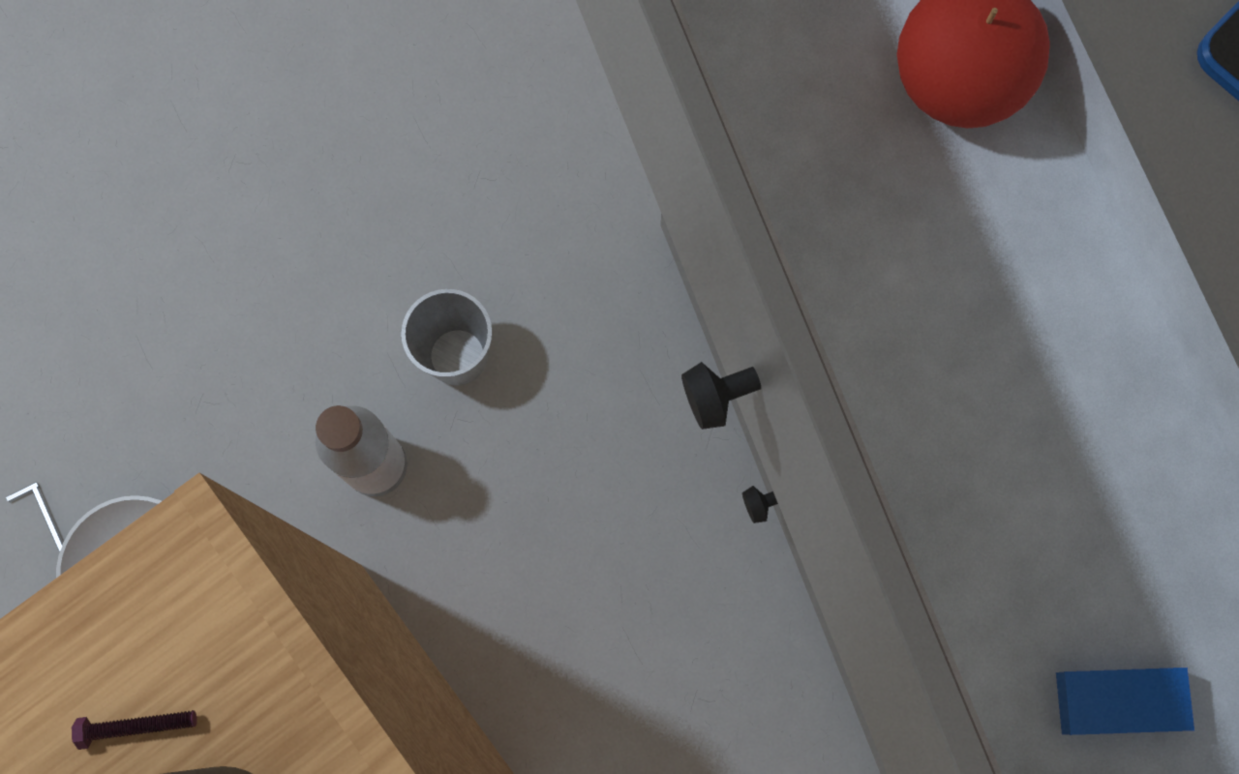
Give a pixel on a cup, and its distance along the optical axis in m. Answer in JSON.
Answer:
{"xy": [447, 336], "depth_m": 1.178}

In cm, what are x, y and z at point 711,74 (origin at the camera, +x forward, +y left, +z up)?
(70.2, -4.4, 14.9)

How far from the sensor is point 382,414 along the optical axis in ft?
3.83

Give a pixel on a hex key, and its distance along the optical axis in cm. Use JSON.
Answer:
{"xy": [43, 508], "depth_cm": 114.8}

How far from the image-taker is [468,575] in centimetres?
114.1

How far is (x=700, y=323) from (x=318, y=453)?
0.32 meters

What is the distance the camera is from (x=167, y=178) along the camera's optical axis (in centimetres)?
121.2

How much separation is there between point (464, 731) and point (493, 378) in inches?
11.86

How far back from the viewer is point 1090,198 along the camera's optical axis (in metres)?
0.69

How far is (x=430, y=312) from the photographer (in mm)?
1133

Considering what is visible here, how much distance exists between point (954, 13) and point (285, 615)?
1.343 ft

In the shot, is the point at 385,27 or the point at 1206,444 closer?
the point at 1206,444

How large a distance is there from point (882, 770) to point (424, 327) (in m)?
0.48

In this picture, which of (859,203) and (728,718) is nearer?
(859,203)

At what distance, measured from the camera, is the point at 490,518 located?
45.29 inches

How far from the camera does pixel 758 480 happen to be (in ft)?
3.79

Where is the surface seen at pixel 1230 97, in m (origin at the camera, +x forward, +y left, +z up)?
(0.530, -0.220, 0.104)

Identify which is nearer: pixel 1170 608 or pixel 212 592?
pixel 1170 608

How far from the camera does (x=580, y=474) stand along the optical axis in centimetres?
115.8
